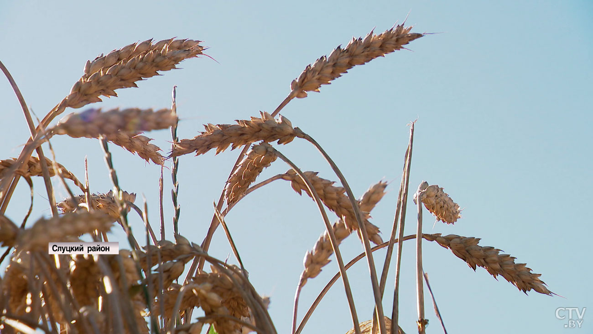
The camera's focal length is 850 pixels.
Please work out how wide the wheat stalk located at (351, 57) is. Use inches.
0.5 in

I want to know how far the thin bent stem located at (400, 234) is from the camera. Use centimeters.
45.5 cm

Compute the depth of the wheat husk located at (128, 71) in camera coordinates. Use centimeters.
50.2 cm

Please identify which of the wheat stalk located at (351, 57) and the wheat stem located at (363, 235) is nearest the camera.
the wheat stem

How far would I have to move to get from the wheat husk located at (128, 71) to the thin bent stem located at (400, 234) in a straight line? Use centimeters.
18.7 cm

